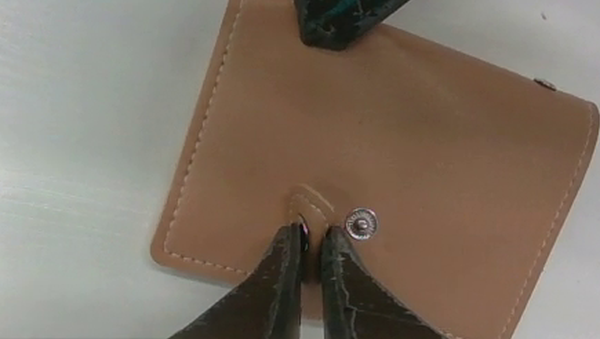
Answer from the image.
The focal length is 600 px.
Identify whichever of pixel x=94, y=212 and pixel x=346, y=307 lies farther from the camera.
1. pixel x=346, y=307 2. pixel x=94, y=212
2. pixel x=94, y=212
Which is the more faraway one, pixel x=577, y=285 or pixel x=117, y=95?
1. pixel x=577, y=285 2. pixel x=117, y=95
1. pixel x=577, y=285
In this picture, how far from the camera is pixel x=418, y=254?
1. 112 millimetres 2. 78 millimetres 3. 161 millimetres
3. 161 millimetres
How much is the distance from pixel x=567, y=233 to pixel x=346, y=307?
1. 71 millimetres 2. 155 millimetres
2. 155 millimetres
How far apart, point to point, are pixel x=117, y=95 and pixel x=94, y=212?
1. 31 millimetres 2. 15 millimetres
1. 31 millimetres
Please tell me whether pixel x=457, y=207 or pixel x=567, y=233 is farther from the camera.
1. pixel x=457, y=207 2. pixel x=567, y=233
2. pixel x=567, y=233
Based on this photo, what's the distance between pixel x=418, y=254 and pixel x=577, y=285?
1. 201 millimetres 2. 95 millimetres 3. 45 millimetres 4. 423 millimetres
2. 95 millimetres
